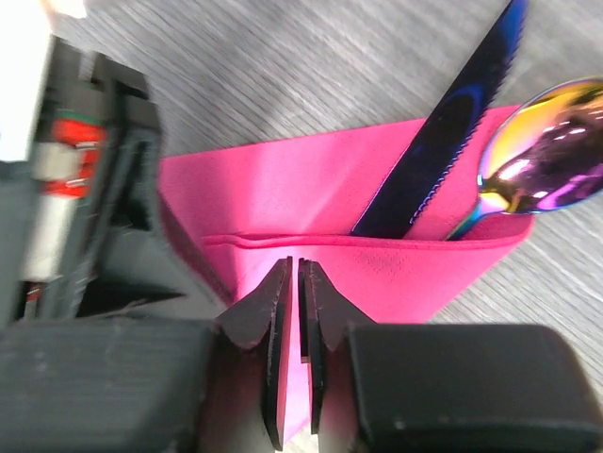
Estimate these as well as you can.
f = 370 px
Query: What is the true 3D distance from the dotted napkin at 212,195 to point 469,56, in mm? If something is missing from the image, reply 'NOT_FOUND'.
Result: NOT_FOUND
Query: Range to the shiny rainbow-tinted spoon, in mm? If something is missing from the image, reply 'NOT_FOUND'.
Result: 120
